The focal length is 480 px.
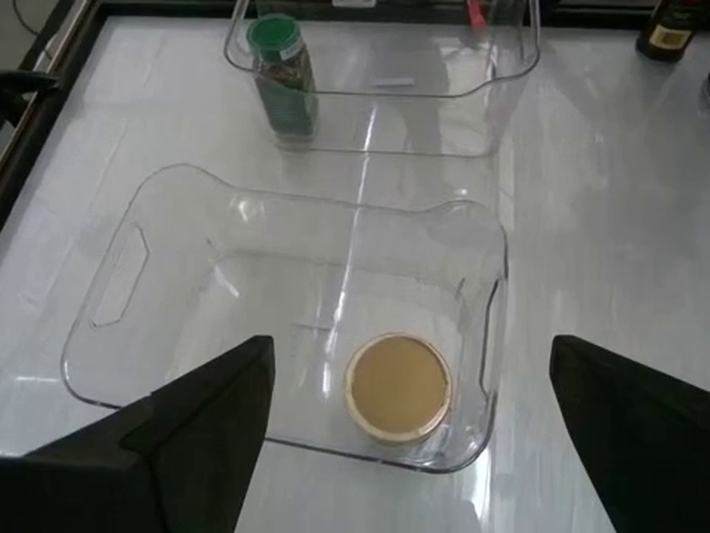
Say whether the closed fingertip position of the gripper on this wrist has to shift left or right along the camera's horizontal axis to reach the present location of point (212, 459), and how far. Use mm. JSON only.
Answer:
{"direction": "left", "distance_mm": 36}

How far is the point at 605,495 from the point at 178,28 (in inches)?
25.60

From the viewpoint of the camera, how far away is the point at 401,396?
0.836 ft

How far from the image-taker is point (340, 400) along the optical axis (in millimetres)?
368

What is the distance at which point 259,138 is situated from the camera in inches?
19.39

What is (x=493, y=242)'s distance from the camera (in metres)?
0.415

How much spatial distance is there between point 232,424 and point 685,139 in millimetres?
526

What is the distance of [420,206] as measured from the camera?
43.7 cm

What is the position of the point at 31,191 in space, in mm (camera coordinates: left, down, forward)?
(323, -75, 486)

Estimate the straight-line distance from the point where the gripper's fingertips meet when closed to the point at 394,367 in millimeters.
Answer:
157

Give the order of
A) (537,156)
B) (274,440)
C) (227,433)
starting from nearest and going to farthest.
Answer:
(227,433) → (274,440) → (537,156)

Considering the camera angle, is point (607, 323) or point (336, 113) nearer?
point (607, 323)

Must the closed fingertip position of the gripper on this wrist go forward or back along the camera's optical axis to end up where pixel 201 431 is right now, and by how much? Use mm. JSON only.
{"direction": "back", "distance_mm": 37}

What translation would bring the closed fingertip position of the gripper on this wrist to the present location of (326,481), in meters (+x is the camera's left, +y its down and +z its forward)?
(0.034, 0.135, 0.235)

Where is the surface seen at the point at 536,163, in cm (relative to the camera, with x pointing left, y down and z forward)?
(-17.2, -9.7, 44.8)

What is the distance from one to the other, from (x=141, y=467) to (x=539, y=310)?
37.3cm

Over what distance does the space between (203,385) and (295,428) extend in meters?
0.302

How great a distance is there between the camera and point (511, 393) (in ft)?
1.180

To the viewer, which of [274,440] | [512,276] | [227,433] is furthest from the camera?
[512,276]

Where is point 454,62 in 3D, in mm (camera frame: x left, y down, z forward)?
(-109, -221, 517)

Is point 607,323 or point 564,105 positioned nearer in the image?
point 607,323

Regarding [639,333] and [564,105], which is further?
[564,105]

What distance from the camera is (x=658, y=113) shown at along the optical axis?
1.546ft

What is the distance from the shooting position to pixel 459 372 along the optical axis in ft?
1.210

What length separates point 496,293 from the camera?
394 millimetres

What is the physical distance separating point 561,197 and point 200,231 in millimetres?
332

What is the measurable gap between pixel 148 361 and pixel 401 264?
22.5 centimetres
